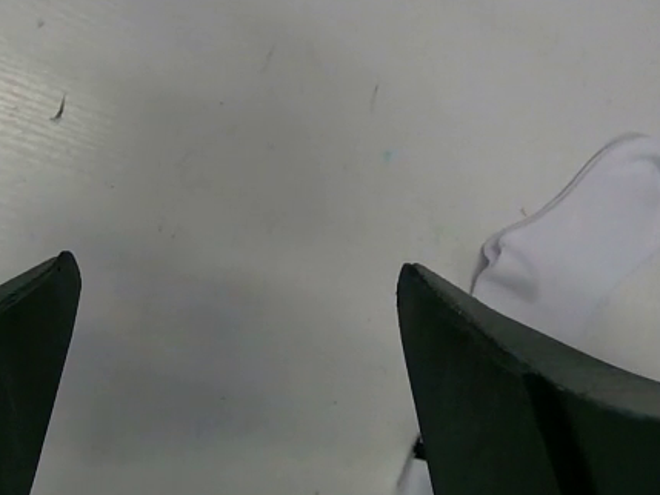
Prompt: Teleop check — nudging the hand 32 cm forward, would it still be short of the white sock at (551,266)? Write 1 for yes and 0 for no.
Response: 0

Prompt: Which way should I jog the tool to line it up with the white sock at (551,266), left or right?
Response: Right, no doubt.

